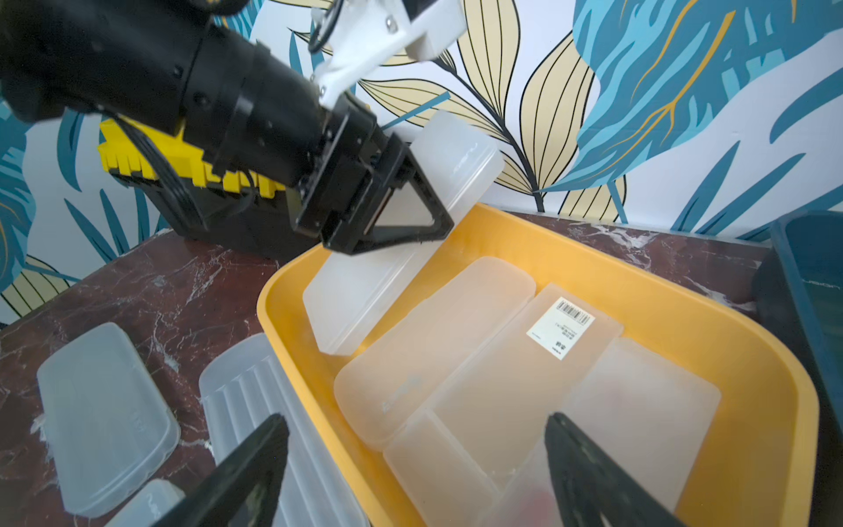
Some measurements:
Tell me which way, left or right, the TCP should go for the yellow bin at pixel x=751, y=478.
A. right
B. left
A.
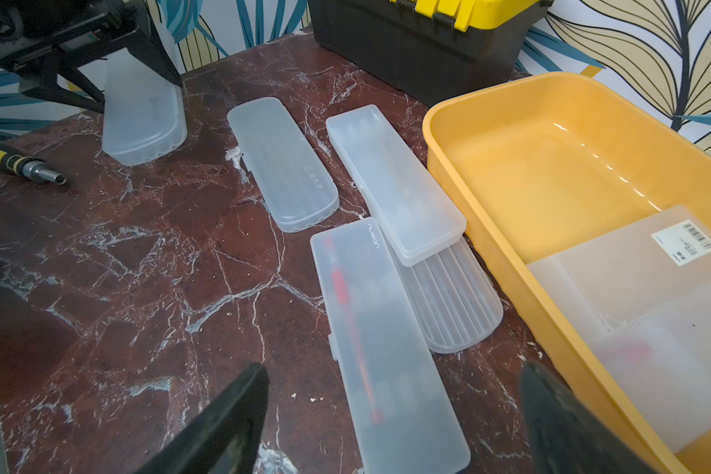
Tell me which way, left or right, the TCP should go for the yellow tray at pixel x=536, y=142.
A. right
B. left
A.
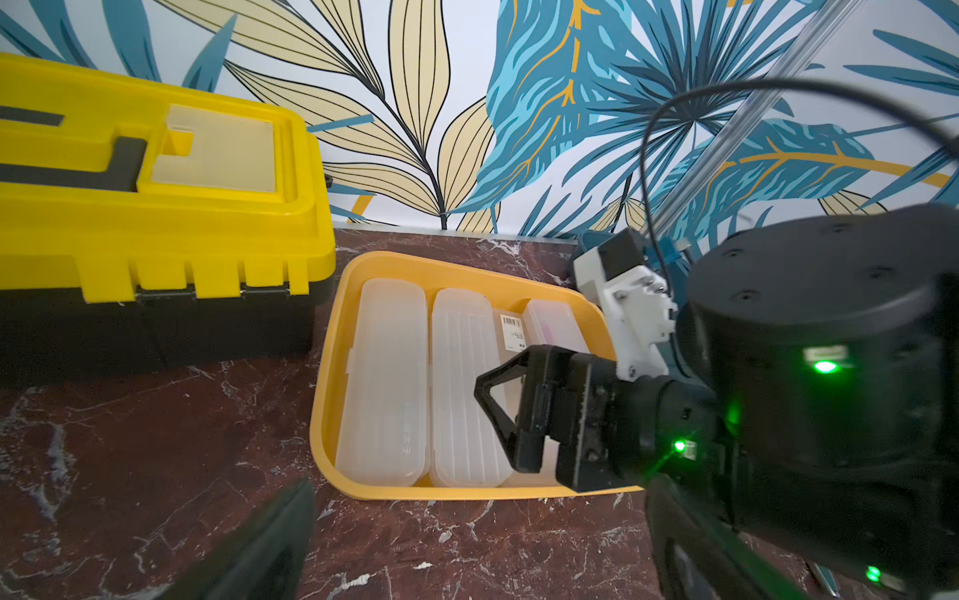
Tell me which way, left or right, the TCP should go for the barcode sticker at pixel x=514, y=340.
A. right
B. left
A.
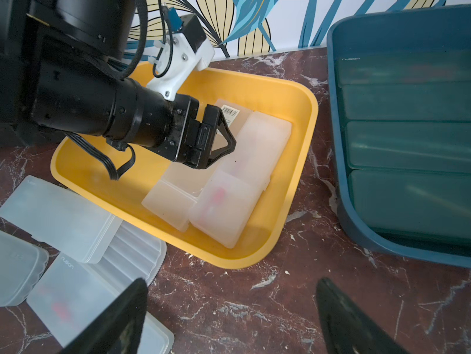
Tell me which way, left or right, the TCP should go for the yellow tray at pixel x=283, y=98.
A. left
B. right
B.
